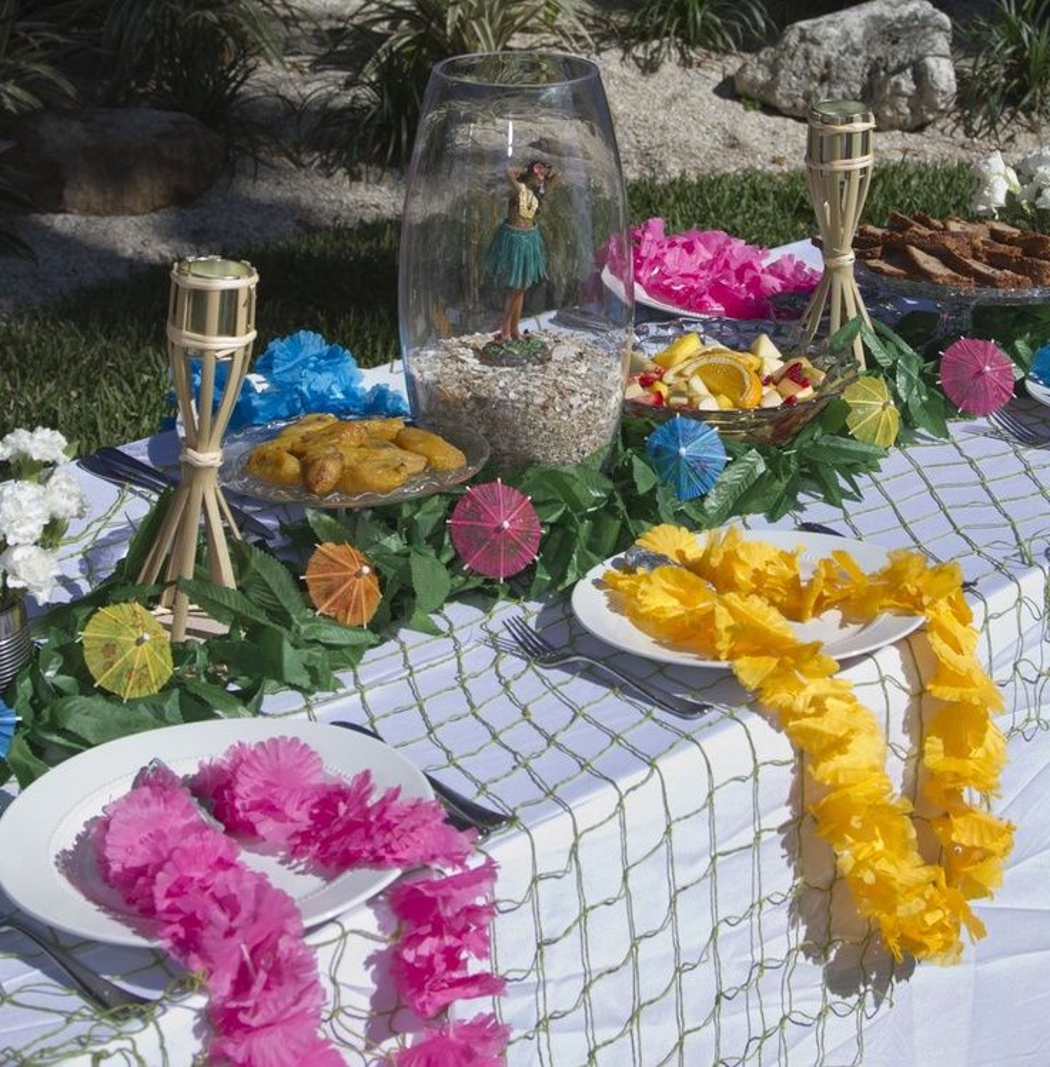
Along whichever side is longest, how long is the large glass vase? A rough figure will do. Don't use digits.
Thirty-four centimetres
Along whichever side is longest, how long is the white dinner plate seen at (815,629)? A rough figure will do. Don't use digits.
Twenty-six centimetres
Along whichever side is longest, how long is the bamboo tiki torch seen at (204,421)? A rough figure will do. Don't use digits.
Twenty-eight centimetres
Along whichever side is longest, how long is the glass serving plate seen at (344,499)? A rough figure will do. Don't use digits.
Twenty-one centimetres
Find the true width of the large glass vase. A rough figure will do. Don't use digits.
Nineteen centimetres
